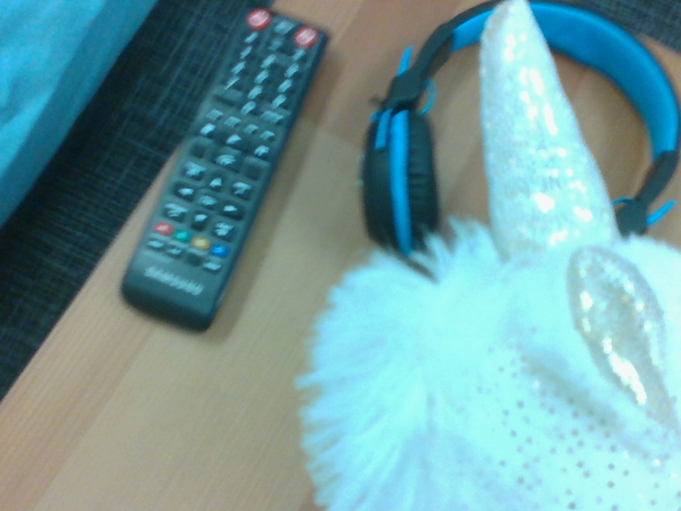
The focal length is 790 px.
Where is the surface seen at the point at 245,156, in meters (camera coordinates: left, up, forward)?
(0.043, 0.044, 0.358)

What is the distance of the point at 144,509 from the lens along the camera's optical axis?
33.9 centimetres

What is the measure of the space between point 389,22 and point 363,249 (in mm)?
122

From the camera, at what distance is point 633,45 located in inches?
14.86

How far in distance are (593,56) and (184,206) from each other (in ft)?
0.700

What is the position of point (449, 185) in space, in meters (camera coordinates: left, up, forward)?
(-0.053, 0.034, 0.384)

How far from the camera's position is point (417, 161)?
1.051ft

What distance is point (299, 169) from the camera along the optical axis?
1.260 feet

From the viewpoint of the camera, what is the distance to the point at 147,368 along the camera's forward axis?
1.162 feet

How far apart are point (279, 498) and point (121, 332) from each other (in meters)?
0.101

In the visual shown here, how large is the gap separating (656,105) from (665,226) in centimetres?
5.9

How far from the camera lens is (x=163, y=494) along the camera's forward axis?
34.0cm

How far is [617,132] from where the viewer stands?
0.397 meters

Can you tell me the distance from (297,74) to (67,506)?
0.702ft

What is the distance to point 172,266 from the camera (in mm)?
347

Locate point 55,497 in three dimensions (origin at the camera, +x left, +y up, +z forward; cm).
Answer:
(12.0, -10.2, 34.0)

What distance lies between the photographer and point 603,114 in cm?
39.9

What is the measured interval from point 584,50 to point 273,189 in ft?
0.556
